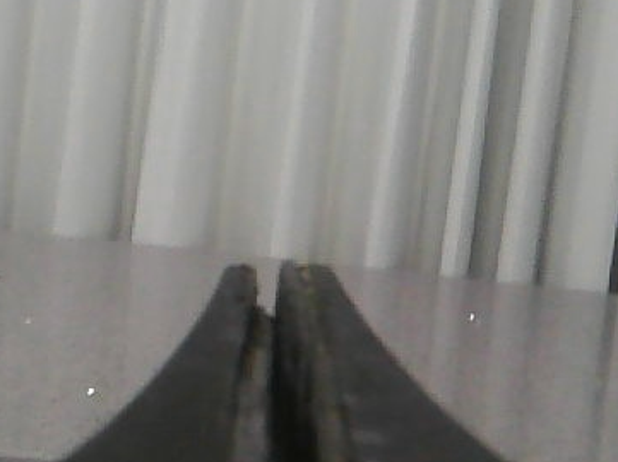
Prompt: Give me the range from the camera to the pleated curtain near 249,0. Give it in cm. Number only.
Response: 117.4

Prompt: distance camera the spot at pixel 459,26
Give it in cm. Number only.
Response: 117.8

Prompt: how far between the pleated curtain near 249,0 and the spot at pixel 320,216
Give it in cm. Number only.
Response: 33.1

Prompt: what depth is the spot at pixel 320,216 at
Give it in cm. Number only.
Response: 124.2

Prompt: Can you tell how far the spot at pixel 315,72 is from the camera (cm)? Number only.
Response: 116.4

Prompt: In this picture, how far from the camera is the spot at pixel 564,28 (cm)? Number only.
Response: 118.3

